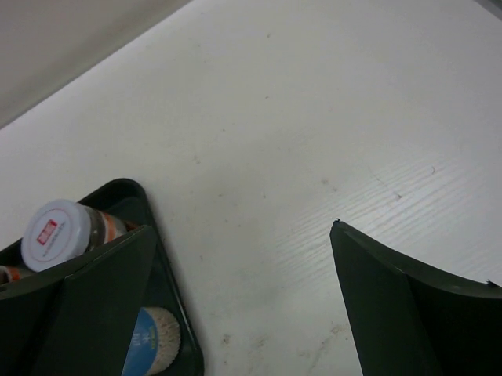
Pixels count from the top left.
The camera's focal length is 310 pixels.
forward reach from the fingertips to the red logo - 0.061 m.
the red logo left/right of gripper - Left.
